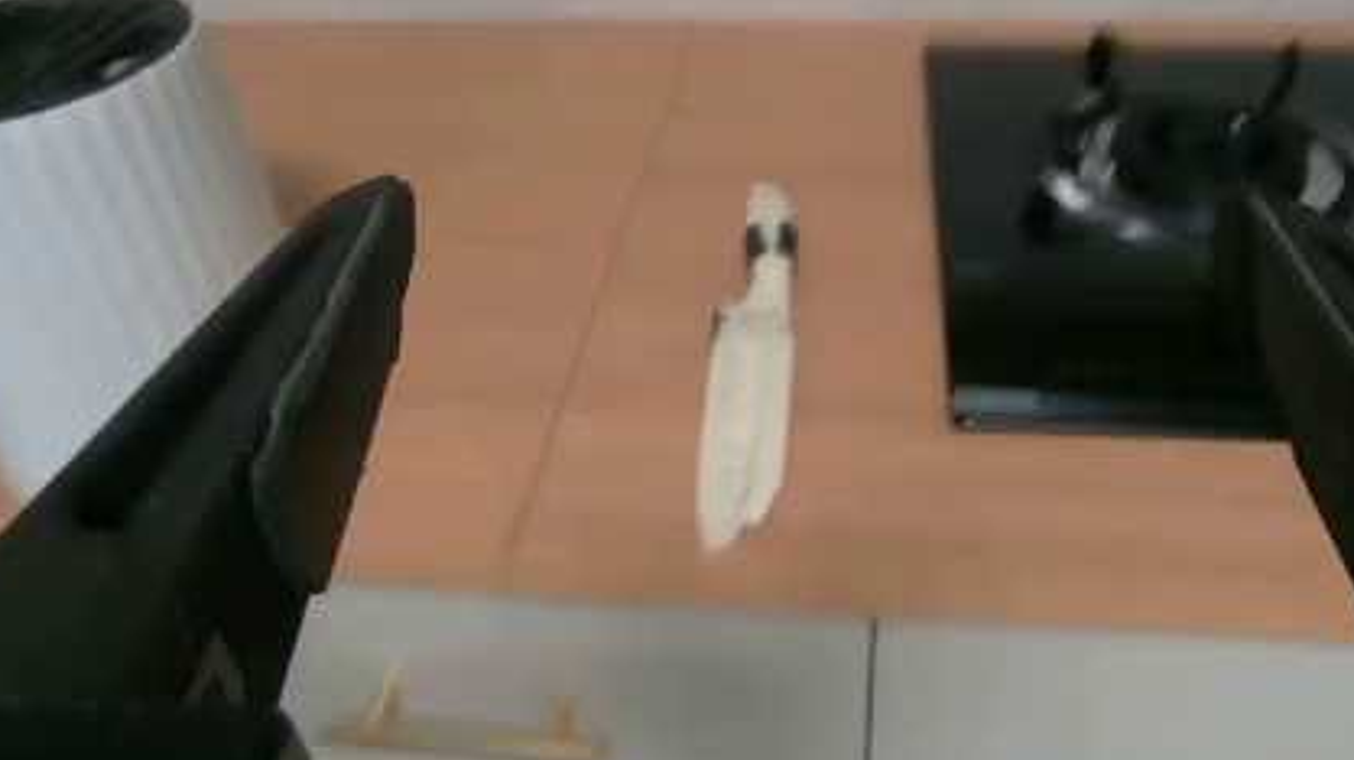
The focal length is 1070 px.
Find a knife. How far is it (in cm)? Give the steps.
Location: (748, 375)
Edge pixels: (709, 364), (793, 372)
Size in the image = √((793 - 709)² + (372 - 364)²) = 84 px
Actual size ≈ 4.2 cm
Depth = focal length · actual size / size in the image = 1070 · 4.2 / 84 = 53.5 cm
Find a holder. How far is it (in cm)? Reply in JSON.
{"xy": [34, 225], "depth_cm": 39.6}
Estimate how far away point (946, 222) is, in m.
0.630
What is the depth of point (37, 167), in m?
0.388
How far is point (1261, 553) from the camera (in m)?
0.443
